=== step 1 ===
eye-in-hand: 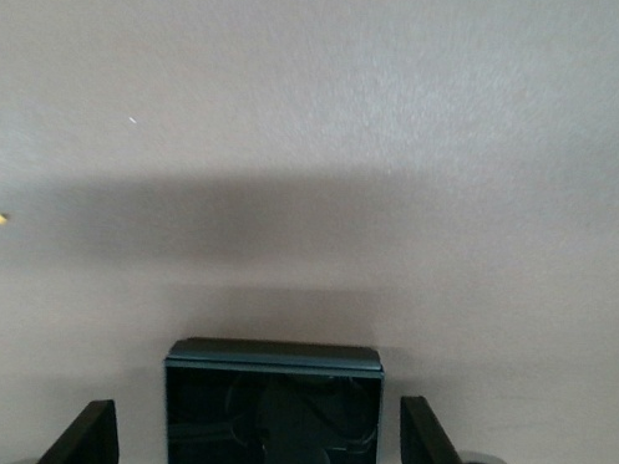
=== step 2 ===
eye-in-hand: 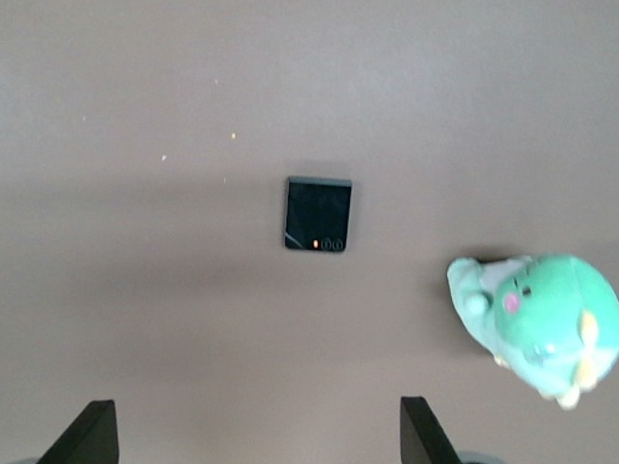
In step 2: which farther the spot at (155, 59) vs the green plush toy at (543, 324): spot at (155, 59)
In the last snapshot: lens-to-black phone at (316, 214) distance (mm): 547
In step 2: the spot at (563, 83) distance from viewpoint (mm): 528
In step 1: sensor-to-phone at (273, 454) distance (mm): 157
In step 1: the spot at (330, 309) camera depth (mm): 164
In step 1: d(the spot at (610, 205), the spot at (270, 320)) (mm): 117
